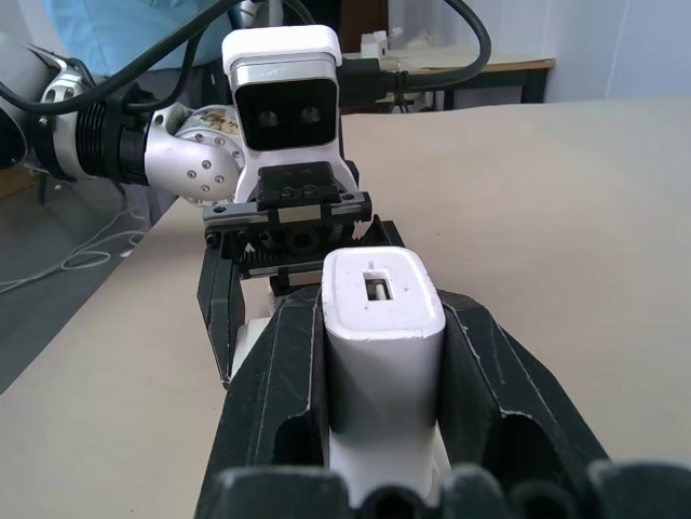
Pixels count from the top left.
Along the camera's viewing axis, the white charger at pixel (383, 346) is 2.9 in out.
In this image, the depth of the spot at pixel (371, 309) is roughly 3.1 in.
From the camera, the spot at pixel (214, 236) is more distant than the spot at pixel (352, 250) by 3.2 in.
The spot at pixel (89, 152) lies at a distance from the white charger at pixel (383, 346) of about 10.4 in.
